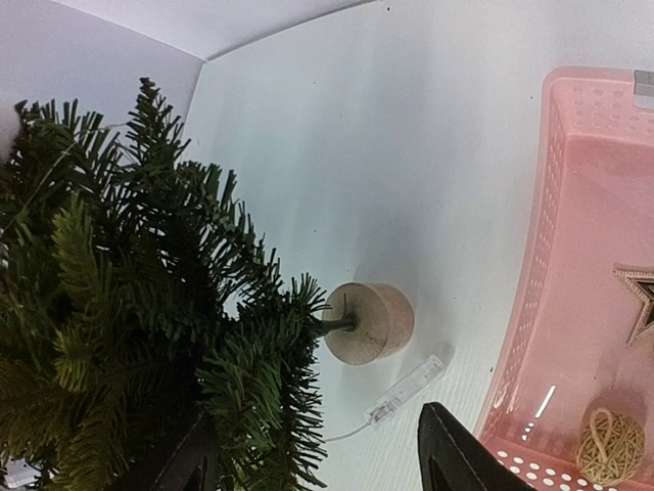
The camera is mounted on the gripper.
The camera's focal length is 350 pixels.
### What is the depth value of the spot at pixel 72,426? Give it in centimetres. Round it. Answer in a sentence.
The spot at pixel 72,426 appears at a camera distance of 10 centimetres.

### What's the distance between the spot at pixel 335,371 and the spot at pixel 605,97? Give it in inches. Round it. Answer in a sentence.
Between the spot at pixel 335,371 and the spot at pixel 605,97, the distance is 14 inches.

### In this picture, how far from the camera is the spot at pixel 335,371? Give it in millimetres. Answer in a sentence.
From the viewpoint of this photo, the spot at pixel 335,371 is 368 millimetres away.

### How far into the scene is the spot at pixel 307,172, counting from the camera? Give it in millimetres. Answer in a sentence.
The spot at pixel 307,172 appears at a camera distance of 431 millimetres.

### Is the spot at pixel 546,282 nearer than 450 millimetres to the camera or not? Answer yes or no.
yes

